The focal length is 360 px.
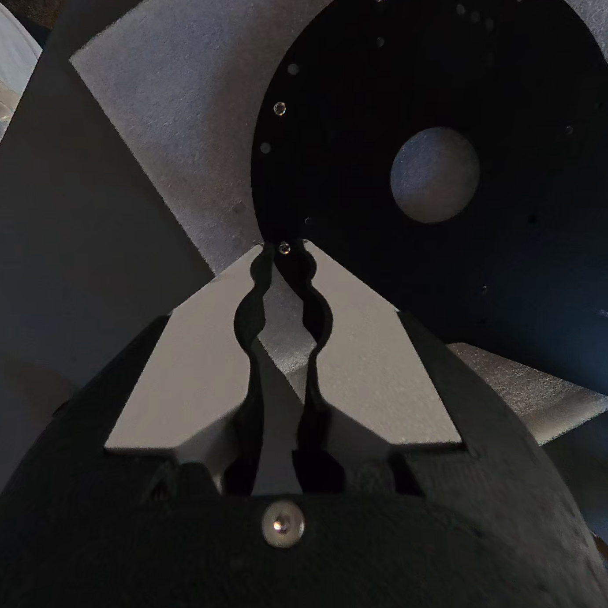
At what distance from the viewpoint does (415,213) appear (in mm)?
163

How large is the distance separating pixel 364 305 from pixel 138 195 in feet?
0.397

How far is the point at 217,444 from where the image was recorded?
0.228ft

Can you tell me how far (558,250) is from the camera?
0.556ft

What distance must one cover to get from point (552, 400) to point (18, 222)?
282 millimetres

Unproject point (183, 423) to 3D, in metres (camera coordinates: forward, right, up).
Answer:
(0.069, -0.023, -0.022)

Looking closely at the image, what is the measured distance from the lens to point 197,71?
142mm

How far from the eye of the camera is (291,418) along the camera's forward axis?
196mm

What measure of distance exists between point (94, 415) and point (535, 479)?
0.080 metres

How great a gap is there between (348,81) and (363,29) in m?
0.020

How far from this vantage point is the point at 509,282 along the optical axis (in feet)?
0.567

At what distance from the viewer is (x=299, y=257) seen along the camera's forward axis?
0.127m

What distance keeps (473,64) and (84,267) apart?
7.65 inches

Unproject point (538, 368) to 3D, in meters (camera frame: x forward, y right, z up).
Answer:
(0.189, 0.118, -0.031)

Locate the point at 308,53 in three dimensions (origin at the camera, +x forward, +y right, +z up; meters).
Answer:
(0.135, 0.001, 0.101)

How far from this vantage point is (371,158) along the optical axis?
14.9 centimetres

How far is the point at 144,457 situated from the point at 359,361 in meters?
0.047

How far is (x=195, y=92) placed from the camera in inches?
5.67
